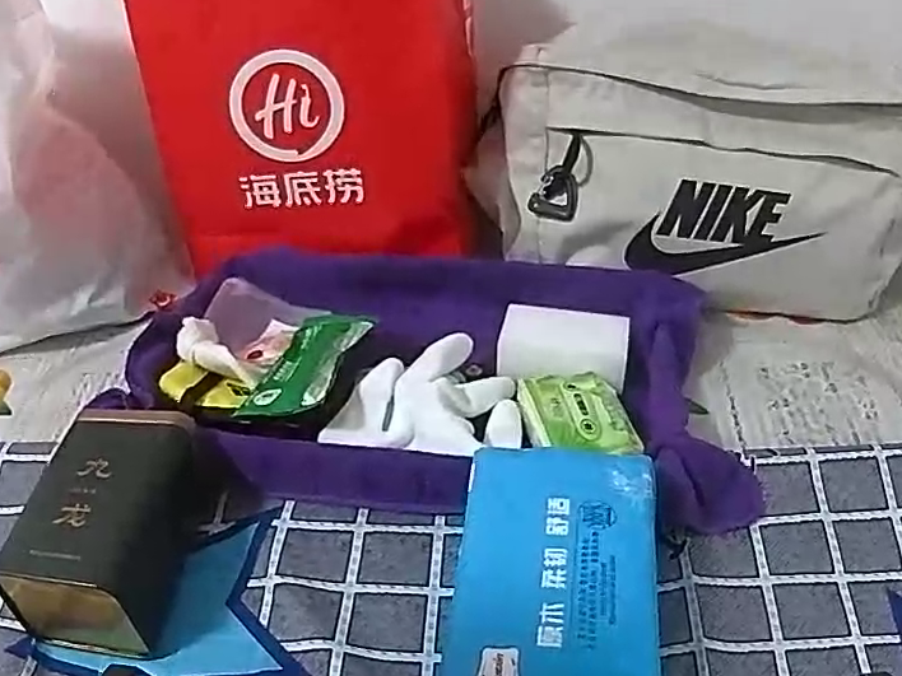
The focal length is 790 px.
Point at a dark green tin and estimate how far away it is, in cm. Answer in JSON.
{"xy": [102, 545], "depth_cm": 33.3}
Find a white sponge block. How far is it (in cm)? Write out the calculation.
Location: (563, 341)
Endpoints: (496, 340), (627, 351)
Apparent span = √((627 - 496)² + (351 - 340)²) = 131 px
True span ≈ 8.1 cm
Distance from the camera = focal length × true span / apparent span = 790 × 8.1 / 131 = 48.8 cm
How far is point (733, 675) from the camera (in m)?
0.344
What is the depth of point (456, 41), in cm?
49.2
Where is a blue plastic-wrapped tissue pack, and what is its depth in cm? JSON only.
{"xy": [554, 615], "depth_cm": 30.5}
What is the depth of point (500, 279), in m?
0.551
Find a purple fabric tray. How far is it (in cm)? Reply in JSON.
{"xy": [399, 474], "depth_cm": 41.1}
